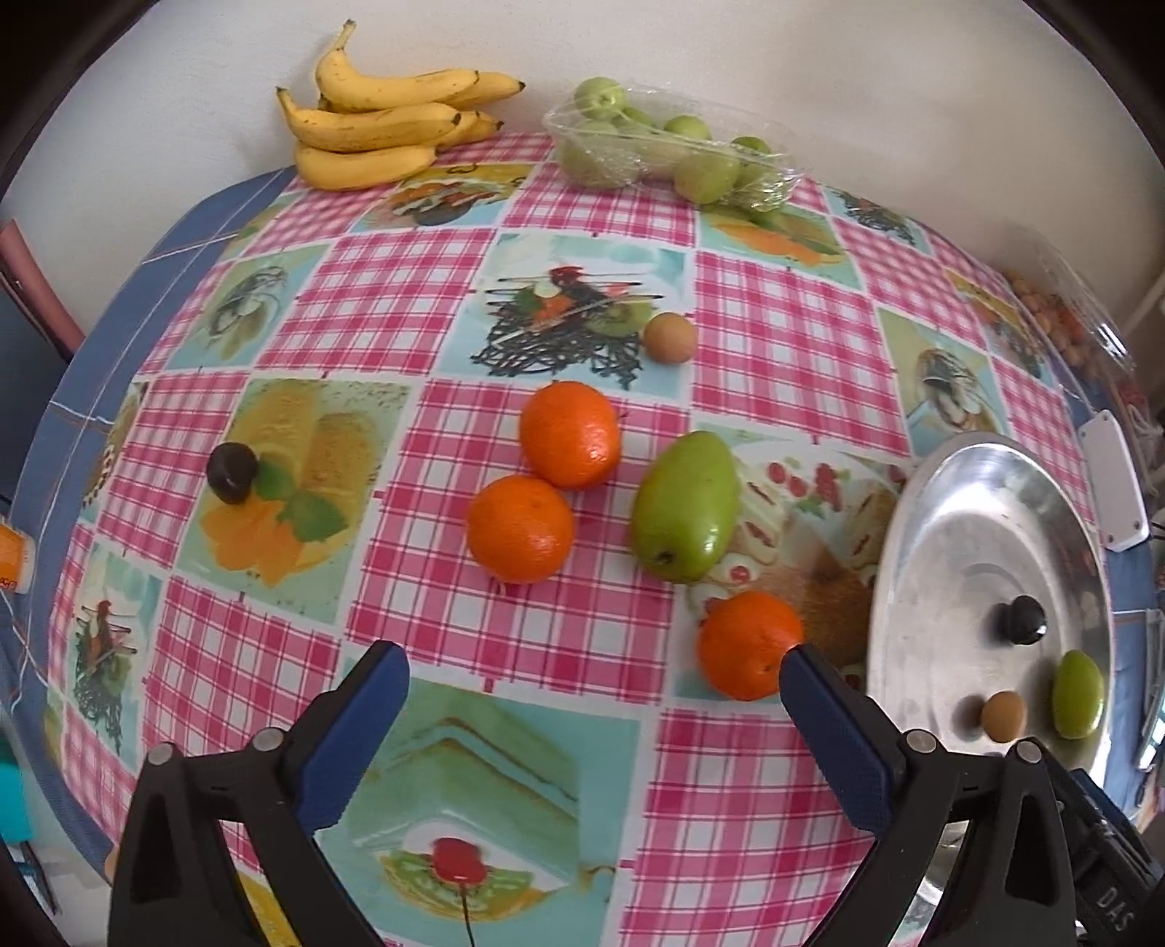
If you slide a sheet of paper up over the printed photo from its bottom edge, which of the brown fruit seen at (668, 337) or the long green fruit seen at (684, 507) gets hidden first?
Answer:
The long green fruit.
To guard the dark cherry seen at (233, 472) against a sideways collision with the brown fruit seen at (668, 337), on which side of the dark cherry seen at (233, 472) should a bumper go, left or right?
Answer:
Right.
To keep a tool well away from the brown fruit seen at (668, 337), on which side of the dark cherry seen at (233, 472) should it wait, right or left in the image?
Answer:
Left.
